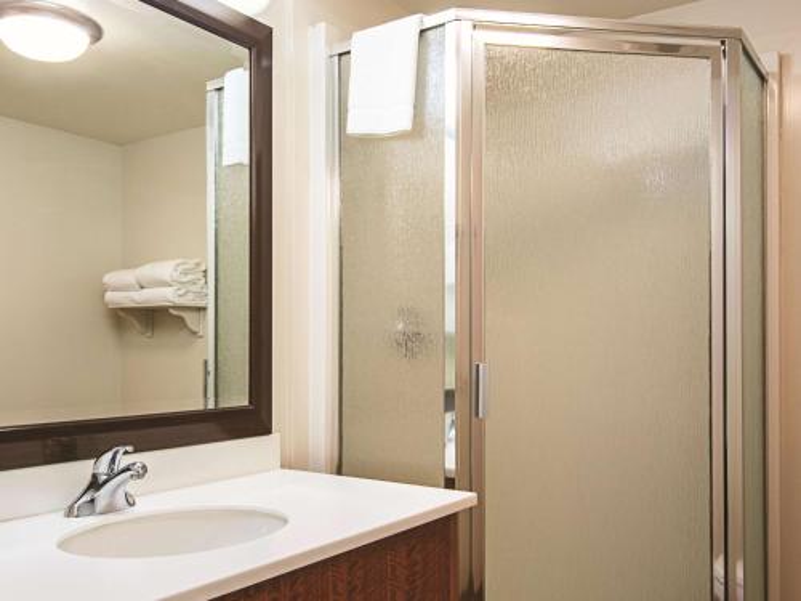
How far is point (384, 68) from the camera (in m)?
1.861
